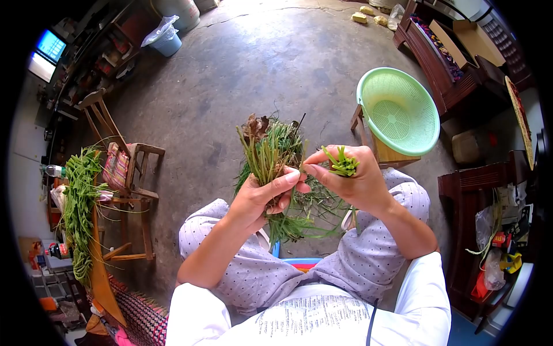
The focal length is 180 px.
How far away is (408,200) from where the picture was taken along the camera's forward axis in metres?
0.305

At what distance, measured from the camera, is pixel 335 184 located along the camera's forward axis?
20.4 centimetres

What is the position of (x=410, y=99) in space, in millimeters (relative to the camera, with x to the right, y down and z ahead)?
(514, -290, 506)

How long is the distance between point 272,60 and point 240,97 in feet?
1.074

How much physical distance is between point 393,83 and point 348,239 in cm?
58.9

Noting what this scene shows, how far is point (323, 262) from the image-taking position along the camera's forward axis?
1.614ft

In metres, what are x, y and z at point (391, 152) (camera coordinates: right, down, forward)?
(0.391, -0.074, 0.524)

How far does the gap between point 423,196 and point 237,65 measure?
3.898ft

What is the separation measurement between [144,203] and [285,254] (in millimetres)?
932

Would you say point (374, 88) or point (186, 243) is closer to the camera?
point (186, 243)

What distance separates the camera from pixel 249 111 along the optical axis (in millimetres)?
938

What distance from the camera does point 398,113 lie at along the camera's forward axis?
1.776 ft

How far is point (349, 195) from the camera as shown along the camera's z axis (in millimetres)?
197

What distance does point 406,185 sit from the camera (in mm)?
335

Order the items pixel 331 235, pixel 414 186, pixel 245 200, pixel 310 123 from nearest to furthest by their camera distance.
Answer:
pixel 245 200
pixel 414 186
pixel 331 235
pixel 310 123

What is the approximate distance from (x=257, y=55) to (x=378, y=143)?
94.3 cm

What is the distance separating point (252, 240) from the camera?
18.46 inches

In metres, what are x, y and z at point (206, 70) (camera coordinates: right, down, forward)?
(-0.519, -0.733, 1.037)

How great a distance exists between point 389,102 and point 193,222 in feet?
2.500

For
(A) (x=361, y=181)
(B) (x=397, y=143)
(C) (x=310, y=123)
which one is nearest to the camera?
(A) (x=361, y=181)

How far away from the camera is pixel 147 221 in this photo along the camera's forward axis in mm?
893

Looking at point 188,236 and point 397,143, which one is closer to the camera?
point 188,236

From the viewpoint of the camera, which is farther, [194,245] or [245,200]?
[194,245]
